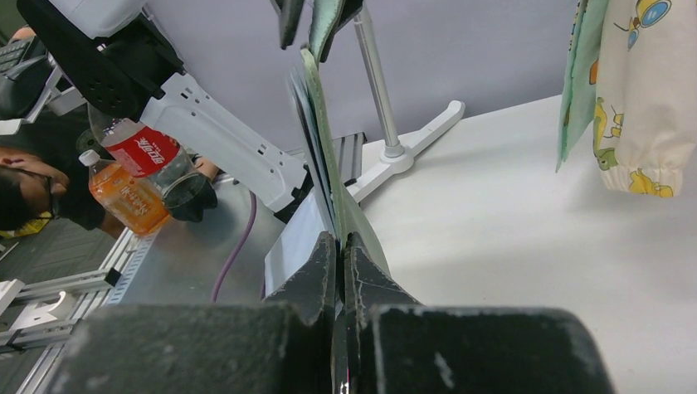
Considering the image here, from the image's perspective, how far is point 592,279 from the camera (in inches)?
16.14

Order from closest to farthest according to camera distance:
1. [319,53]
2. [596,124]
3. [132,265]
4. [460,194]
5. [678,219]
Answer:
1. [319,53]
2. [596,124]
3. [678,219]
4. [460,194]
5. [132,265]

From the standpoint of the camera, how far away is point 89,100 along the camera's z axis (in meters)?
0.373

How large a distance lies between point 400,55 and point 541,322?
0.692 meters

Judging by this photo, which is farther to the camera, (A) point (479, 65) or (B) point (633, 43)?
(A) point (479, 65)

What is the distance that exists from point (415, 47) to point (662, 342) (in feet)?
1.786

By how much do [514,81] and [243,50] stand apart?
0.518 meters

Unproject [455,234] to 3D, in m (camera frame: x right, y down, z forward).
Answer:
(0.155, 0.054, 0.518)

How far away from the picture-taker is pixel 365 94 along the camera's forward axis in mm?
725

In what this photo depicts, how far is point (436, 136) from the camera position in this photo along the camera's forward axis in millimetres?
671

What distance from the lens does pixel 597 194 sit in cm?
48.3

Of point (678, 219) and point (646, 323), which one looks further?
point (678, 219)

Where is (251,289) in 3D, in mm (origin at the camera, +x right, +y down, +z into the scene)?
(-155, 148, 576)

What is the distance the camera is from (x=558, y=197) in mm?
501

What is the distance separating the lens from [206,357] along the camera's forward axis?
3.1cm

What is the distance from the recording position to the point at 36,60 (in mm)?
481

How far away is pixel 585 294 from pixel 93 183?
33.21 inches

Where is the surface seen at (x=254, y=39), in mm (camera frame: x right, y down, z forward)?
(-175, -292, 662)

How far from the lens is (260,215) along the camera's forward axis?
0.701 m

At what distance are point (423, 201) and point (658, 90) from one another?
0.341 metres

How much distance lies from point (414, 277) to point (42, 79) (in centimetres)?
56.9

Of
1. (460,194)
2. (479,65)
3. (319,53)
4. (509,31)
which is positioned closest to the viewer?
(319,53)

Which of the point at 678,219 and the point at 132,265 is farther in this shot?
the point at 132,265
